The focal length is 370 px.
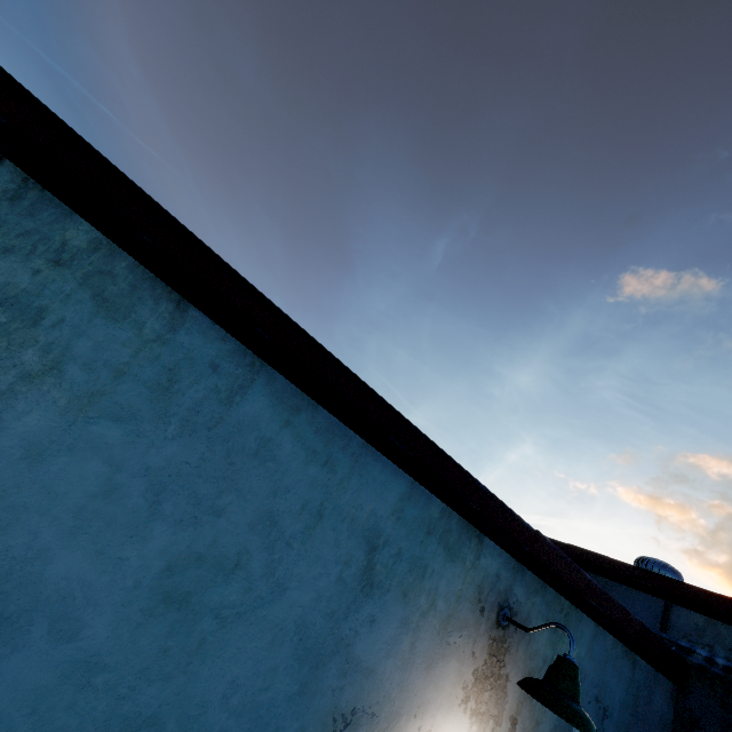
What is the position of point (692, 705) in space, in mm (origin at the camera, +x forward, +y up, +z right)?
(3762, -3485, 3356)

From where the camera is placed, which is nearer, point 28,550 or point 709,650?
point 28,550

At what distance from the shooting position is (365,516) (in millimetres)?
2219

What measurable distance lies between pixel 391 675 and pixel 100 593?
1.70 m

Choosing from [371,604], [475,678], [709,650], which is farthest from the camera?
[709,650]

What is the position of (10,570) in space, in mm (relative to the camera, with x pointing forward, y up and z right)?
(1422, -793, -1380)

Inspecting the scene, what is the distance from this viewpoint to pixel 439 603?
2.44 m

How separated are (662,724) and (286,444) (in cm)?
496

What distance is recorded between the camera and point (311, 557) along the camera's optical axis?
2027mm

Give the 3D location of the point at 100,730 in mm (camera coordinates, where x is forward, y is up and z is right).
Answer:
(1510, -1503, -1097)

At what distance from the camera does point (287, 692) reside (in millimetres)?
1896

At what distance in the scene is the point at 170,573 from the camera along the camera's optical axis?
1687 millimetres

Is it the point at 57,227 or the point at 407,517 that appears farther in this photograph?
the point at 407,517

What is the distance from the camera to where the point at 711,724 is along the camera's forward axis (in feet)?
11.8

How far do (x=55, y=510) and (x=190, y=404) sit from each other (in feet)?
2.13

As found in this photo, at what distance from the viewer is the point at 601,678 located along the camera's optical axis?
324 centimetres

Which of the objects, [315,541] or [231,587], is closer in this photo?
[231,587]

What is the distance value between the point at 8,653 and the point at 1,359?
1129 millimetres

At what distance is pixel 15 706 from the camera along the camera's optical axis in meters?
1.39

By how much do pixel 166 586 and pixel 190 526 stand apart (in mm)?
262

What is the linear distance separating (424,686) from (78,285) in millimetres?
2982

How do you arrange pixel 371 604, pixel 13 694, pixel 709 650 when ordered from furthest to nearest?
pixel 709 650 → pixel 371 604 → pixel 13 694

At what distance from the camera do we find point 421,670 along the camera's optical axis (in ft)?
7.60
